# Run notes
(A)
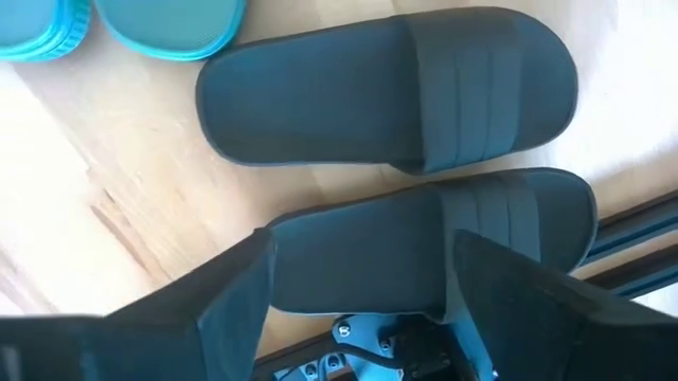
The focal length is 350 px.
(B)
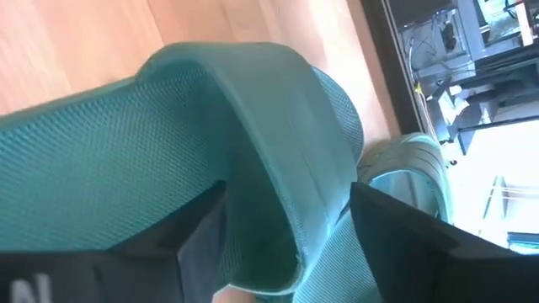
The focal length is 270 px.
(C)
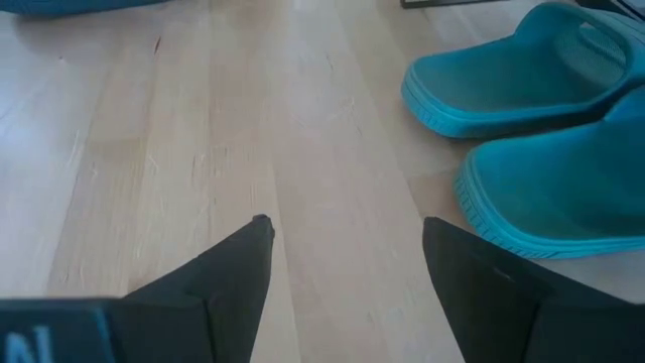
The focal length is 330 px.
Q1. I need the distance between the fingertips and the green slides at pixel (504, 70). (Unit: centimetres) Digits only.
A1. 23.9

